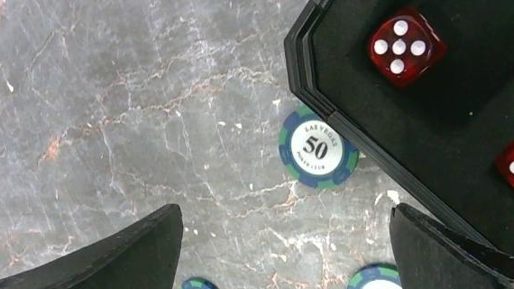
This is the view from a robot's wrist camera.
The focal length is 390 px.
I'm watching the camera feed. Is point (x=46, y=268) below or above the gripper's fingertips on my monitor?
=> Below.
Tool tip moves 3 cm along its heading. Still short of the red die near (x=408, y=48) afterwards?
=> No.
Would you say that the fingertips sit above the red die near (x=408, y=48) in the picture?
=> No.
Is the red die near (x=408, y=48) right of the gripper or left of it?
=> right
